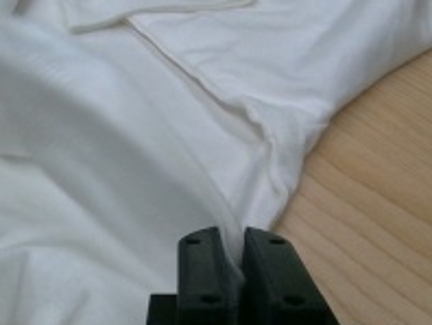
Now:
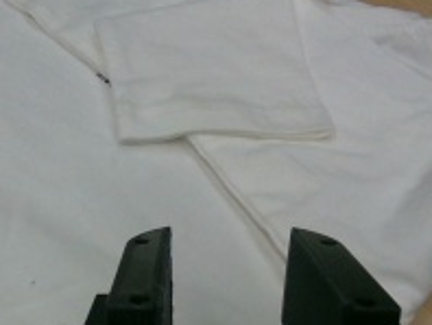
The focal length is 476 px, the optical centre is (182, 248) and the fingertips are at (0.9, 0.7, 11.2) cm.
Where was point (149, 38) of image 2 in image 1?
out of view
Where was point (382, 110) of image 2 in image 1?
out of view
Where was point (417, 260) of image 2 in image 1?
[325, 77]
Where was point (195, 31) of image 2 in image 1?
out of view
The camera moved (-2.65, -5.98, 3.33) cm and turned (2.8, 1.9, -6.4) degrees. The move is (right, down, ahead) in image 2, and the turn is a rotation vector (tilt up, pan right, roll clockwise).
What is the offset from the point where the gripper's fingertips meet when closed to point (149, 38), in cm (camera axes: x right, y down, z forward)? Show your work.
In image 1: out of view, so can't triangulate
Depth by eye: about 24.6 cm
Right of the camera = (x - centre x) * depth / focal length = (149 - 182) * 24.6 / 476 = -1.7 cm
Down from the camera = (y - centre y) * depth / focal length = (38 - 248) * 24.6 / 476 = -10.9 cm
From the fingertips = (right, down, depth) - fingertips = (-1.7, -10.9, 24.6) - (0.9, 0.7, 11.2) = (-2.6, -11.6, 13.4) cm
Between the fingers? no
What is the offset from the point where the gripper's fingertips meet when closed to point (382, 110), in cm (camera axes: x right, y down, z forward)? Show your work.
In image 1: out of view, so can't triangulate
Depth by eye: about 23.1 cm
Right of the camera = (x - centre x) * depth / focal length = (382 - 182) * 23.1 / 476 = 9.7 cm
Down from the camera = (y - centre y) * depth / focal length = (110 - 248) * 23.1 / 476 = -6.7 cm
From the fingertips = (right, down, depth) - fingertips = (9.7, -6.7, 23.1) - (0.9, 0.7, 11.2) = (8.8, -7.4, 11.9) cm
Between the fingers? no
